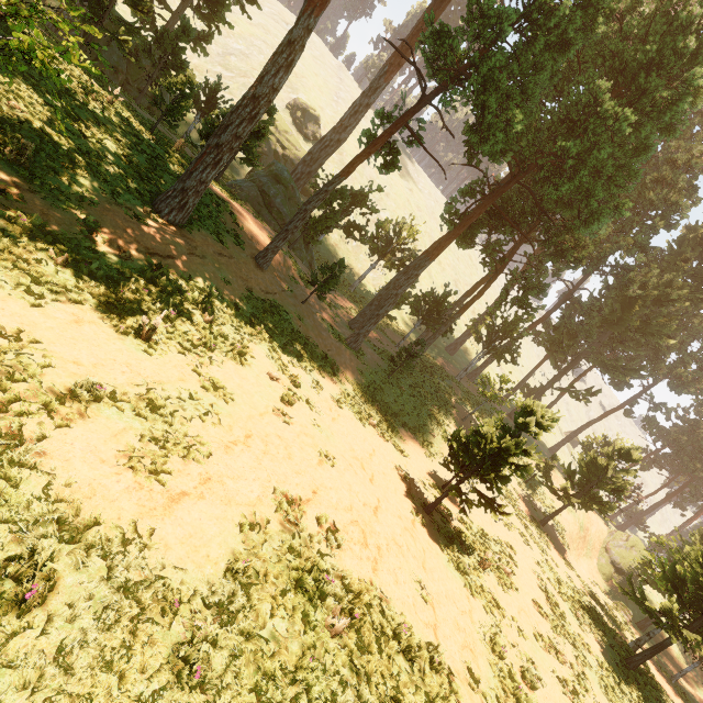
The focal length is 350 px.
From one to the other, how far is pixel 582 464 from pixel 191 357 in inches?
1097

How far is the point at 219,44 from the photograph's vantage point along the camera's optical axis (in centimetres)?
4609

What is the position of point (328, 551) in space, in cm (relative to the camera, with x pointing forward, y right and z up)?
(724, -46, -413)

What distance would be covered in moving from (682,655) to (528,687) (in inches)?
1494

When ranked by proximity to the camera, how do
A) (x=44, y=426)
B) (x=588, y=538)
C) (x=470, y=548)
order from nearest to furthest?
(x=44, y=426), (x=470, y=548), (x=588, y=538)

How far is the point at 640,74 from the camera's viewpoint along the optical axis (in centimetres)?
1695

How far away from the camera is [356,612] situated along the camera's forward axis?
6.17 meters

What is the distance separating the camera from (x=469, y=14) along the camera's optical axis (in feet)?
47.2

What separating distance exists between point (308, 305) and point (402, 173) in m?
64.7

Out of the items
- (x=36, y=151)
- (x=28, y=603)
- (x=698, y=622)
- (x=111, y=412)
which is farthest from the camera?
(x=698, y=622)

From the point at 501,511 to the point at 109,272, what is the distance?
14781 mm

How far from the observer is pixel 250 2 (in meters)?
27.3

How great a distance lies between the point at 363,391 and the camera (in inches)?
810

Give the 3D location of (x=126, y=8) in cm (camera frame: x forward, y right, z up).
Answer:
(3672, -2347, 3586)

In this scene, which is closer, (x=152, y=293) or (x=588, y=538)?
(x=152, y=293)

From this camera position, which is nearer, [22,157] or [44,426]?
[44,426]

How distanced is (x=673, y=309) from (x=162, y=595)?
5342cm

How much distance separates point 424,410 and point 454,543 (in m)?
12.3

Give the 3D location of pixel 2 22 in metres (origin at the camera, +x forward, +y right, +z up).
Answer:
(12.28, -12.19, 11.49)

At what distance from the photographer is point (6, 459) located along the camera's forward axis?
4.41 meters

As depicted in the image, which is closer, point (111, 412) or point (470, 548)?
point (111, 412)

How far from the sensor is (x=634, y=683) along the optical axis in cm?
1528

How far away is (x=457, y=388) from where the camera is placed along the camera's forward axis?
34625 millimetres
